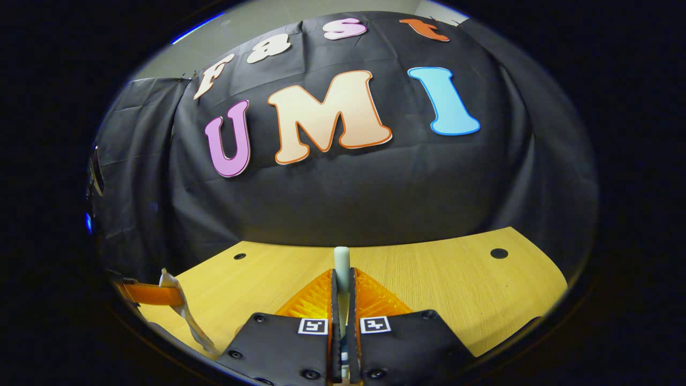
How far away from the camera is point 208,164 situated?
0.617 m

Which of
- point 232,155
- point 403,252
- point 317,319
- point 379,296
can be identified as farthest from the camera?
point 232,155

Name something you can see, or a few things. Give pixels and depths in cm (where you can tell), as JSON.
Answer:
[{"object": "toothpaste tube", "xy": [185, 311]}, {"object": "toothbrush handle", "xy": [341, 263], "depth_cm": 13.2}]

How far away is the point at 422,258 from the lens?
406 millimetres

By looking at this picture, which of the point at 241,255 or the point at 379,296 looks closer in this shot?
the point at 379,296

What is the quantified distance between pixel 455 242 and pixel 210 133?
106.8cm

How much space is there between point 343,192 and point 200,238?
2.606 feet

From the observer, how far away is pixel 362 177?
49.1 cm

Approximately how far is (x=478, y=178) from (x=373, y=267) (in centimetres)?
42.6

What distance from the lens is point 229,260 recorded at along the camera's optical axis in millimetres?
508

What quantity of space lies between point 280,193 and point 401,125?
0.467 meters

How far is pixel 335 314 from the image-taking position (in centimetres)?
7.2

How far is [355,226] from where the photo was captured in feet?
1.770

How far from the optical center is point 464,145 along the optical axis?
38.6cm

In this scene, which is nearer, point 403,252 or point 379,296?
point 379,296

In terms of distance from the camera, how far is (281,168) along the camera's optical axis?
543 mm

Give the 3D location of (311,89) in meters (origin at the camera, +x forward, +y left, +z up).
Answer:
(0.450, 0.106, 0.398)

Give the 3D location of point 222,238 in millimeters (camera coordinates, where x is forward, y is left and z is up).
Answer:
(672, 600, -228)
